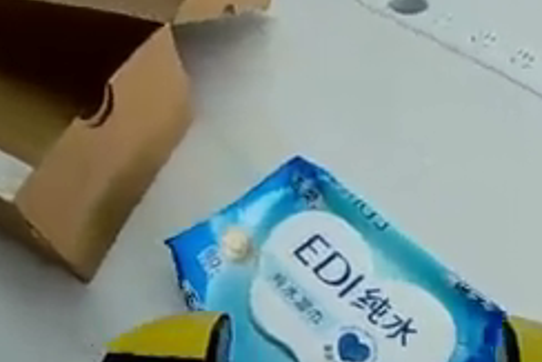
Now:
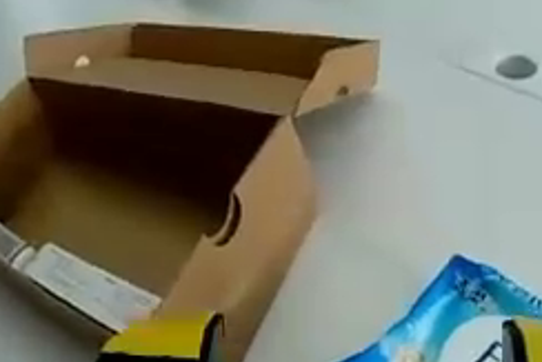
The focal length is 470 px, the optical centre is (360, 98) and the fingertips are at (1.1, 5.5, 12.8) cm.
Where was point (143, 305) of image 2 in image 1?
[26, 176]
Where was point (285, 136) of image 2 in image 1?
[163, 41]
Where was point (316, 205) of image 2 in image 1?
[193, 109]
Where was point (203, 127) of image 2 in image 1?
[102, 34]
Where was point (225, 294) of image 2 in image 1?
[95, 171]
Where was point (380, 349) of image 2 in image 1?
[210, 226]
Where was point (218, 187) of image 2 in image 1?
[101, 81]
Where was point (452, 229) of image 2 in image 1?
[305, 137]
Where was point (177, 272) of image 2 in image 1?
[49, 146]
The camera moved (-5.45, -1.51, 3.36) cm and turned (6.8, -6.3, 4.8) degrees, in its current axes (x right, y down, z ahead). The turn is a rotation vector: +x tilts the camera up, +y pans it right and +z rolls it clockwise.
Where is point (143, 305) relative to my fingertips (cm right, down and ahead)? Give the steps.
In image 1: (26, 176)
Lens distortion: too large to triangulate
Depth ≈ 20.0 cm
Right of the camera ≈ -10.8 cm
Down from the camera ≈ 10.3 cm
Offset = (right, down, depth) − fingertips = (-10.8, 10.3, 20.0) − (1.1, 5.5, 12.8) = (-11.9, 4.8, 7.2) cm
Would the fingertips close on that exact spot? no
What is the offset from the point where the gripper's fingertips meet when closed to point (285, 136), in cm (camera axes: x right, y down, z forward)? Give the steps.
In image 1: (163, 41)
Lens distortion: too large to triangulate
Depth ≈ 26.3 cm
Right of the camera = (x − centre x) × depth / focal length = (285 − 360) × 26.3 / 470 = -4.2 cm
Down from the camera = (y − centre y) × depth / focal length = (136 − 98) × 26.3 / 470 = 2.1 cm
Offset = (right, down, depth) − fingertips = (-4.2, 2.1, 26.3) − (1.1, 5.5, 12.8) = (-5.3, -3.4, 13.5) cm
Would the fingertips close on that exact spot? no
